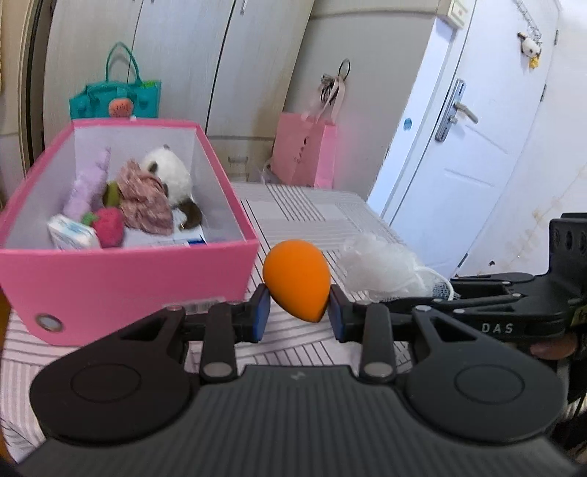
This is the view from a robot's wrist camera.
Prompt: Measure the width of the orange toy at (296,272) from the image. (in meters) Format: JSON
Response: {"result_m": 0.037}

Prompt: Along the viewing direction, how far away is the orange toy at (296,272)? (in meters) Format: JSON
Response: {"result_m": 0.142}

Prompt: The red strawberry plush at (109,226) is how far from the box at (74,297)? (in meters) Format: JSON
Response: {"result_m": 0.127}

